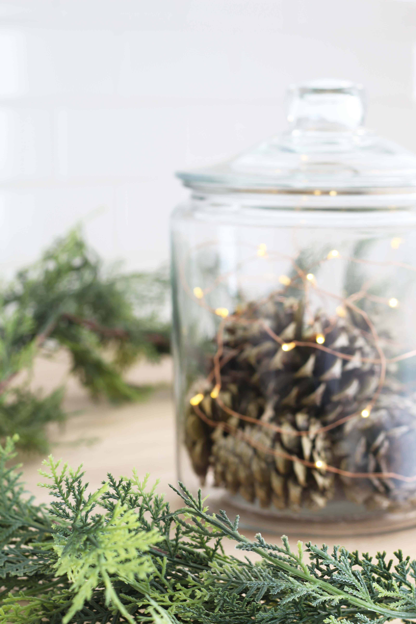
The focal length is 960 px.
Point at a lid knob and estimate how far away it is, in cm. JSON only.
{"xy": [326, 106], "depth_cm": 51.7}
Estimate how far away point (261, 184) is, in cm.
47.8
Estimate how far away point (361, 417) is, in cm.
47.8
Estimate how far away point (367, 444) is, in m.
0.48
